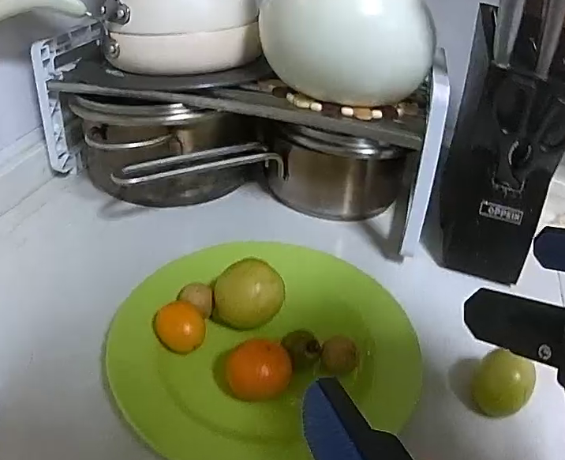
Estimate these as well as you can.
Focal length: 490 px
Can you tell how far point (30, 75) is from the camera?
45.9 cm
Estimate the distance from the camera to point (518, 320).
14.4 cm
Estimate how far from the lens point (439, 32) is.
50.9 cm
Do you think point (253, 348) or point (522, 152) is closer to the camera?
point (253, 348)
